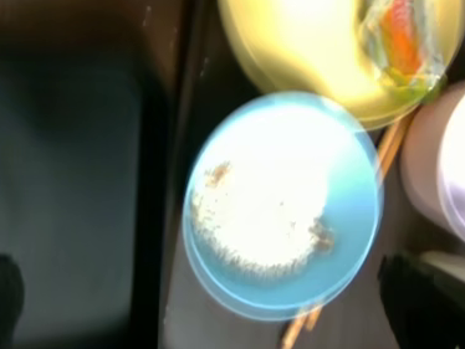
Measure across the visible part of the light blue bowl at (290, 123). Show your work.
Actual size: about 13.3 cm
Edge pixels: (230, 309), (334, 103)
Size in the image = sqrt((334 - 230)^2 + (309 - 103)^2) = 231 px
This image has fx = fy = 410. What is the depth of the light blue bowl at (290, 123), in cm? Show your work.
Depth = focal length * actual size / size in the image = 410 * 13.3 / 231 = 23.6 cm
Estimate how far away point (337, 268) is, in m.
0.247
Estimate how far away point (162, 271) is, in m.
0.251
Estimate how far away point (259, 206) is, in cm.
26.7
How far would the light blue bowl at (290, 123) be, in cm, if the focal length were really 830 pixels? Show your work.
Depth = focal length * actual size / size in the image = 830 * 13.3 / 231 = 47.8 cm
